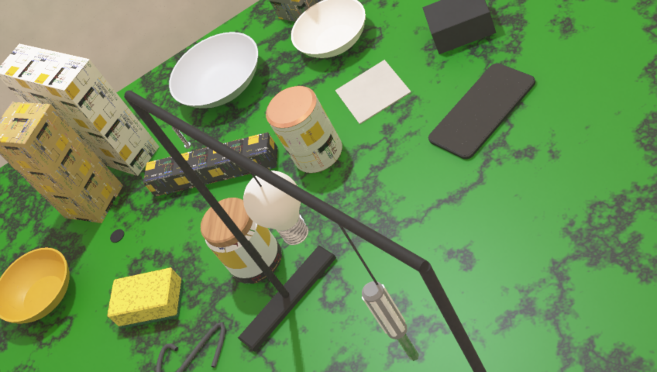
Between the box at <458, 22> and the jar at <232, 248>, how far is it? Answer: Around 0.47 m, point to point.
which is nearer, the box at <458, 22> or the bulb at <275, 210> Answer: The bulb is closer.
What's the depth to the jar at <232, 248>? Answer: Estimated at 1.13 m.
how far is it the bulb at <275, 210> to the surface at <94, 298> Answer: Approximately 0.60 m.
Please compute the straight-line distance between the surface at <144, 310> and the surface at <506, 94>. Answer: 0.57 m or so.
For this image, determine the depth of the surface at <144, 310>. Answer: Around 1.20 m.
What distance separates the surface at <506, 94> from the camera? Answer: I'd estimate 1.23 m.
